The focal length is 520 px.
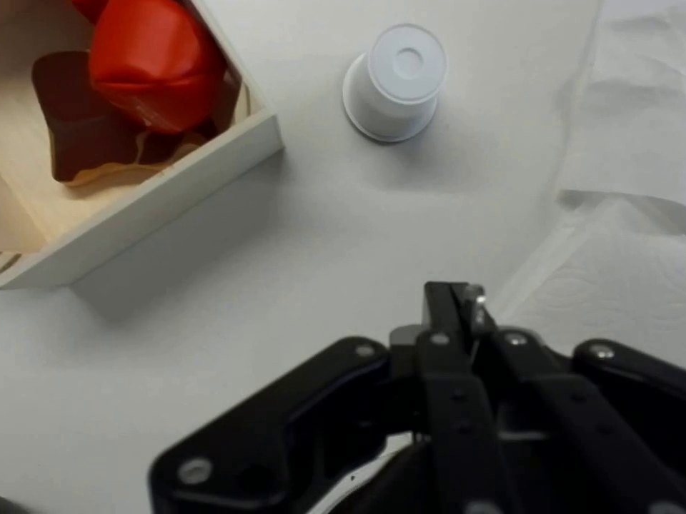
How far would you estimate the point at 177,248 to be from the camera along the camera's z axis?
27.0cm

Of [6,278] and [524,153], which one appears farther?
[524,153]

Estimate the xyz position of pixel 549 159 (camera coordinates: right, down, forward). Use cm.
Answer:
(11.2, -5.3, 28.3)

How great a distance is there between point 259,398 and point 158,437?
0.192 m

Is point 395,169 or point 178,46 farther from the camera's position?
point 395,169

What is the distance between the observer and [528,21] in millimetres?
284

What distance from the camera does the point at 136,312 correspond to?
268 mm

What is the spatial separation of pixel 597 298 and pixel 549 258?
0.101 feet

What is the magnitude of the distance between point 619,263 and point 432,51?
14.0 cm

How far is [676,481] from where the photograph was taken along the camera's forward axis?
7.6 centimetres

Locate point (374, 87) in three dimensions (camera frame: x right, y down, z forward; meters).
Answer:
(0.014, -0.075, 0.233)

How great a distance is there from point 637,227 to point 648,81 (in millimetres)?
76

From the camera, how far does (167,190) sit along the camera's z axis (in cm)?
22.0

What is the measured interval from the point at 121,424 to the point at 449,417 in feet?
0.741

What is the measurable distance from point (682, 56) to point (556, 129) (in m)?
0.067

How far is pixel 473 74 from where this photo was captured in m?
0.282

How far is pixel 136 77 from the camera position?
210 millimetres

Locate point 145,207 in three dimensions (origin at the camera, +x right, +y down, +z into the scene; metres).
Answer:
(-0.084, -0.021, 0.224)

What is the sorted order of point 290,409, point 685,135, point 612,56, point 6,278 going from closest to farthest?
point 290,409, point 6,278, point 685,135, point 612,56

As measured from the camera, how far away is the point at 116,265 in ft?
0.880

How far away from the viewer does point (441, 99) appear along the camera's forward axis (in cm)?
28.0

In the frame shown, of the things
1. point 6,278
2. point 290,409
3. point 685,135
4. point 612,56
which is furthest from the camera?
point 612,56
